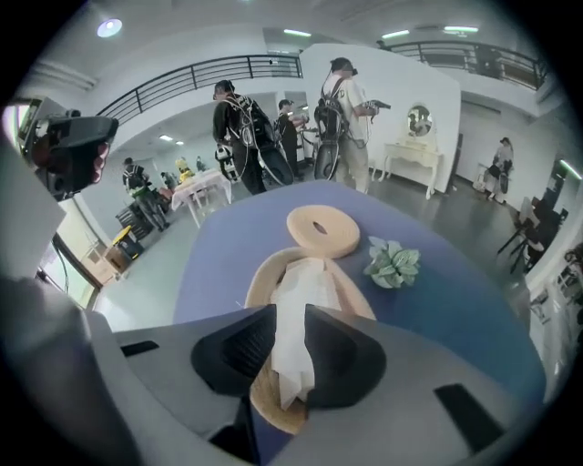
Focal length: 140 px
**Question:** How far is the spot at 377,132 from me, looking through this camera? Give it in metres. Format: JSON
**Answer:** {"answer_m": 2.052}

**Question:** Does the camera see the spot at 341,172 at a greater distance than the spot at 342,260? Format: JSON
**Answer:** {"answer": true}

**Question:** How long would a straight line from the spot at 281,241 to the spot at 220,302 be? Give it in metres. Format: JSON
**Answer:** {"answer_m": 0.191}

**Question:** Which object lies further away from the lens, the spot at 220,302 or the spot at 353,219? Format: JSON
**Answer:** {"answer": "spot at 353,219"}

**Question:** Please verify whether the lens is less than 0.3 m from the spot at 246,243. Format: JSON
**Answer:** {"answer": false}

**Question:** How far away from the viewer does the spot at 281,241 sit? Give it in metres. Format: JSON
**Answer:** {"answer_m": 0.341}

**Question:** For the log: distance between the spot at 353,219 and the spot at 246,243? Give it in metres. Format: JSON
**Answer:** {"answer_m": 0.301}

